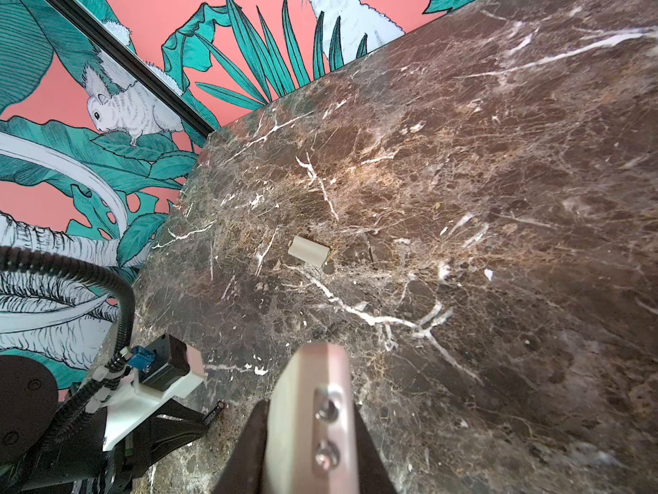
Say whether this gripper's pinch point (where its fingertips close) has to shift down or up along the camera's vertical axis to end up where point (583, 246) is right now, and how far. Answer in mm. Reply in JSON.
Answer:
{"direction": "up", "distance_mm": 53}

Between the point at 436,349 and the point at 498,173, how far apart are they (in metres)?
0.144

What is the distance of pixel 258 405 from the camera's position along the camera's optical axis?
80 millimetres

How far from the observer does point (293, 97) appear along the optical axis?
0.547 m

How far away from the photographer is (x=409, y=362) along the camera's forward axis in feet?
0.708

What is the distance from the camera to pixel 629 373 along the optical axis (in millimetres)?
157

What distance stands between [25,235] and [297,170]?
62.5 cm

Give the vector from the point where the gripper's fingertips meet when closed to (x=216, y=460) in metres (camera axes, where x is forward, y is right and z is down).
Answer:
(0.181, -0.108, 0.157)

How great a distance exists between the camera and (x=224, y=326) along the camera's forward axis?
36.3 cm

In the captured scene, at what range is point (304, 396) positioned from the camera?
2.56 inches

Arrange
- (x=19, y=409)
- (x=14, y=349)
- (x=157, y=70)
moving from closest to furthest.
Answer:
1. (x=19, y=409)
2. (x=14, y=349)
3. (x=157, y=70)

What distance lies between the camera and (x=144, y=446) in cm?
22.1

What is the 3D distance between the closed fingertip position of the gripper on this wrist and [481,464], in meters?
0.143

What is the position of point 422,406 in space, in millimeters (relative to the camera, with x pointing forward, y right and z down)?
(198, 65, 104)

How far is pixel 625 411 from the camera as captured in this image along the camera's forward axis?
15.1cm

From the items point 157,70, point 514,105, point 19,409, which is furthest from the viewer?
point 157,70

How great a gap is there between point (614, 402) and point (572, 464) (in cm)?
3.6

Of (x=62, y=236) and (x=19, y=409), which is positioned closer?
(x=19, y=409)

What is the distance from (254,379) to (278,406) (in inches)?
9.94

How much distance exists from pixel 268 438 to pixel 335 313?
0.674 feet

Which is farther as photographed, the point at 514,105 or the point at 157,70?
the point at 157,70

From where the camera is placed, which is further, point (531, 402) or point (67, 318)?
point (67, 318)

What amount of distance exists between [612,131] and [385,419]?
24.6 centimetres

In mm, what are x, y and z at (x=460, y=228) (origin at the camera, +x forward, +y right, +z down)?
(241, 107, -13)

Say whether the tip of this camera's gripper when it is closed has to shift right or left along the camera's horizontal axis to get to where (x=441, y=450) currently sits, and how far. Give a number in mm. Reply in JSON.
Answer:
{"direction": "right", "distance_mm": 82}

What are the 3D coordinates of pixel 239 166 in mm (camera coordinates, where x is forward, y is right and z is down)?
(562, -188, -154)

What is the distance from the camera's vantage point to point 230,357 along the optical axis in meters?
0.329
